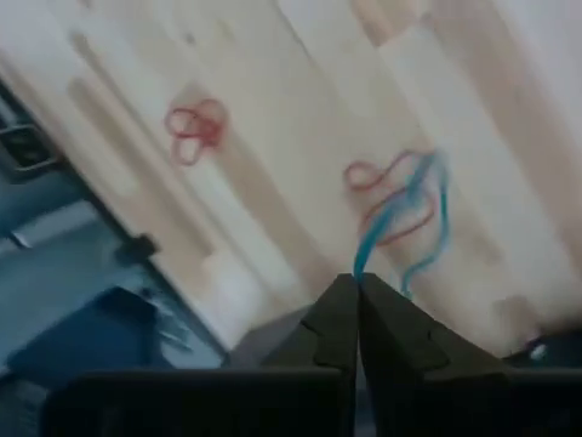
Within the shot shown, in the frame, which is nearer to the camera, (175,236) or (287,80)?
(287,80)

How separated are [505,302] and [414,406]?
0.330 metres

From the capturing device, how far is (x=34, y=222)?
2.720ft

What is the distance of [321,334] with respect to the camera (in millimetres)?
69

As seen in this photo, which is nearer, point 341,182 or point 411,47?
point 411,47

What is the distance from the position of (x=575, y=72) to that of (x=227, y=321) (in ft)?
1.307

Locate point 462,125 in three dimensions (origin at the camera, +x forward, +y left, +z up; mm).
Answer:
(291, -131, 71)

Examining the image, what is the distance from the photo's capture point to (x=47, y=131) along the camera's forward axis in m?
0.427

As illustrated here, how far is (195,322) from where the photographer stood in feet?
1.553

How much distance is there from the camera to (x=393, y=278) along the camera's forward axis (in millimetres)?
364

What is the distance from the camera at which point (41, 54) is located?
389 mm

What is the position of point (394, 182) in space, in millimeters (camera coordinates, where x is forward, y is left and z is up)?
(327, -88, 30)

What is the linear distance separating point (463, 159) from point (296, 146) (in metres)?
0.138

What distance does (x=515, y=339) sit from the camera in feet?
1.141

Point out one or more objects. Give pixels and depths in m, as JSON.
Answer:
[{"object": "counter", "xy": [535, 111], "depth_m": 0.271}]

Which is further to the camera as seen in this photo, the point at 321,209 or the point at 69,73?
the point at 69,73

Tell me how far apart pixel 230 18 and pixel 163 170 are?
0.159 meters

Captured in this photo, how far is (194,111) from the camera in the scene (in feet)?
1.182
